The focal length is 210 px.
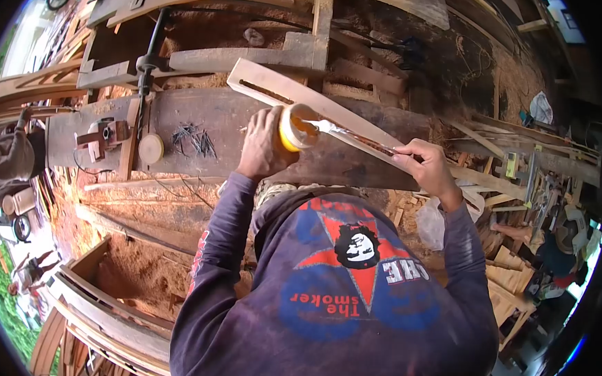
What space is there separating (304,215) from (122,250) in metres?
1.933

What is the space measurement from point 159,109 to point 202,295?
622 mm

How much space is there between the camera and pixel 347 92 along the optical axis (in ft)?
3.913

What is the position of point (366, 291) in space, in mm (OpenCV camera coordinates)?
(82, 129, 233)

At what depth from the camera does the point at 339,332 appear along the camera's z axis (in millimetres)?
182

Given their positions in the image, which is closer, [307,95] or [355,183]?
[307,95]

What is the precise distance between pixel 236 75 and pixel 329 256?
0.489 metres

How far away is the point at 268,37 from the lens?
1082mm

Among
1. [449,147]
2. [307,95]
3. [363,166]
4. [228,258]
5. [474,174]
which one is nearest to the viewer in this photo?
[228,258]

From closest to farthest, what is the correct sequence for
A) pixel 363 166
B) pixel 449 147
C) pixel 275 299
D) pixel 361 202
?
pixel 275 299, pixel 361 202, pixel 363 166, pixel 449 147

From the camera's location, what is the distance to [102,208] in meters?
1.343

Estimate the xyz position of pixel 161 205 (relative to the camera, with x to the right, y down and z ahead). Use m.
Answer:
(-1.080, 0.135, 1.382)

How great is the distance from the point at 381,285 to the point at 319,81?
2.055 feet

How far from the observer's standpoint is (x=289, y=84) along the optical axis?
1.674 ft

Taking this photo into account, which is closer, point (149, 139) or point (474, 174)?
point (149, 139)

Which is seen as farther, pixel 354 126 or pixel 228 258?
pixel 354 126

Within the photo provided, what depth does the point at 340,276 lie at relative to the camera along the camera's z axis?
0.863 ft

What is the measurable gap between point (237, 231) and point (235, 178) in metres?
0.101

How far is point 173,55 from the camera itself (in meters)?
0.483

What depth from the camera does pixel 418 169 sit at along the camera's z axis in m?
0.327

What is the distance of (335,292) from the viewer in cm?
23.4

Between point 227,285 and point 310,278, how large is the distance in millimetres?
153

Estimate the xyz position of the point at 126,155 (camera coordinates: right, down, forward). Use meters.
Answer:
(-0.633, -0.118, 0.567)
